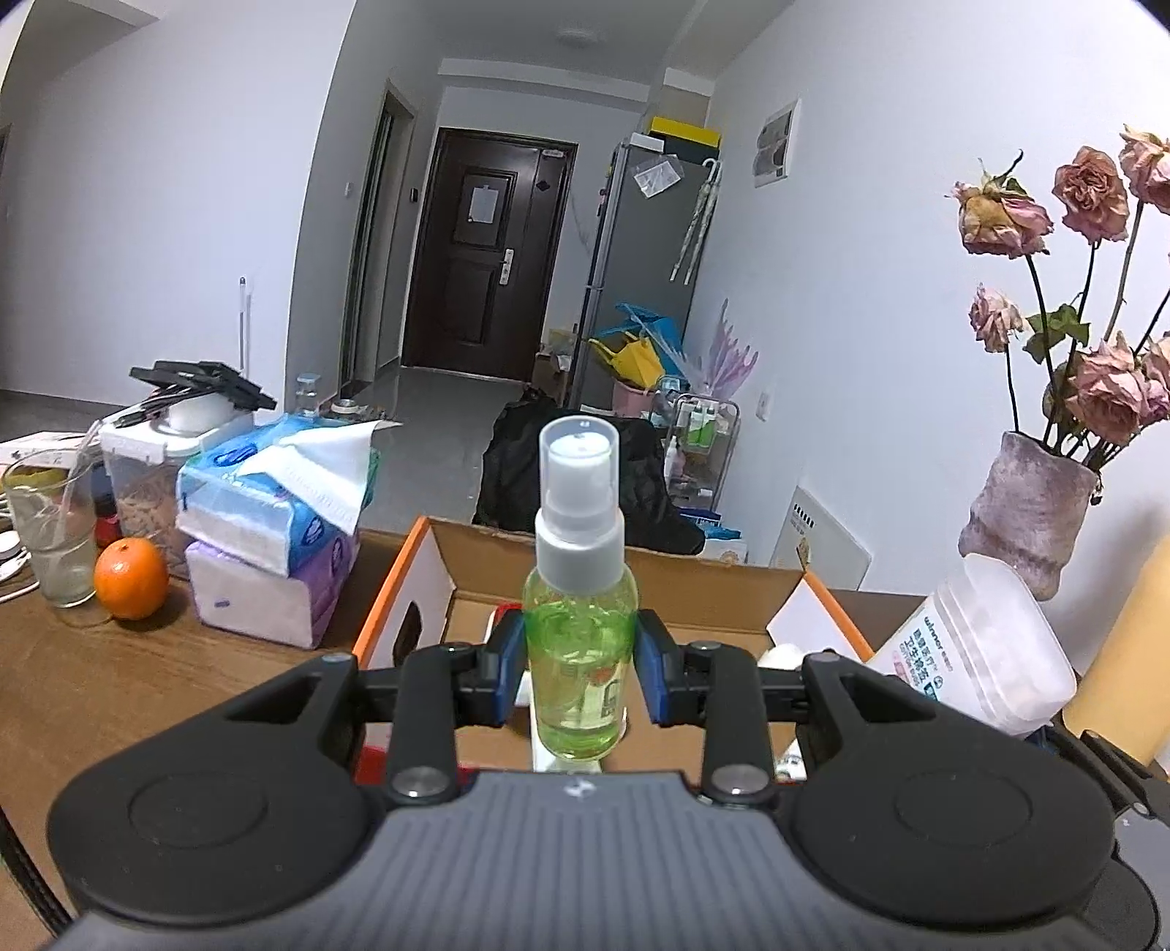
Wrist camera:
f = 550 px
the small white cap at (578, 519) or the orange-edged cardboard box at (453, 573) nearer to camera
1: the small white cap
2: the orange-edged cardboard box
1: the small white cap
What's the small white cap at (578, 519)'s width?
1.7 centimetres
What is the length of the small white cap at (578, 519) at its widest or tallest, whichever is longer?
1: 6.5 centimetres
2: 4.1 centimetres
2: 4.1 centimetres
